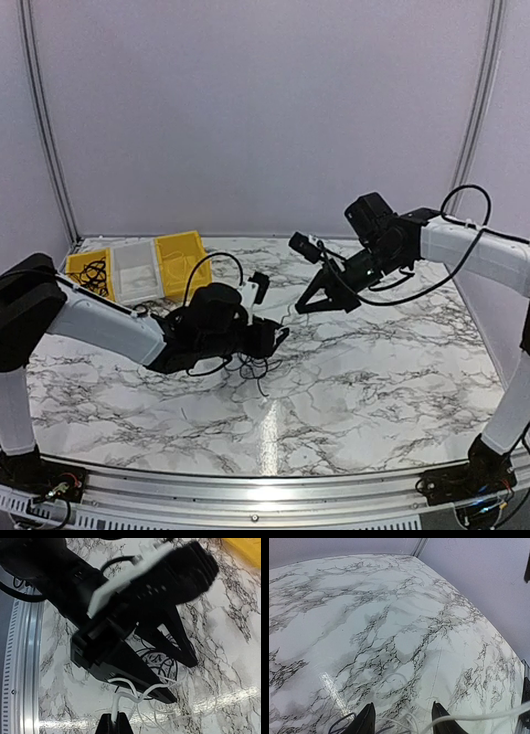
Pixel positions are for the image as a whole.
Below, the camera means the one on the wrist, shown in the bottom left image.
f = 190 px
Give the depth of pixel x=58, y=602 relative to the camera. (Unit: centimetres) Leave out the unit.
16.9

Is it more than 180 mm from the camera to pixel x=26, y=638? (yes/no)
yes

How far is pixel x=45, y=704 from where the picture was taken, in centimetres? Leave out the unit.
31.2

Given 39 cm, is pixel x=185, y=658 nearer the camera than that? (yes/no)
yes

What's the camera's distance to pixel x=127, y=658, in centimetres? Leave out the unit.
14.5

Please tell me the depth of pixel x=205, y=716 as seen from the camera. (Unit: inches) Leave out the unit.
9.2

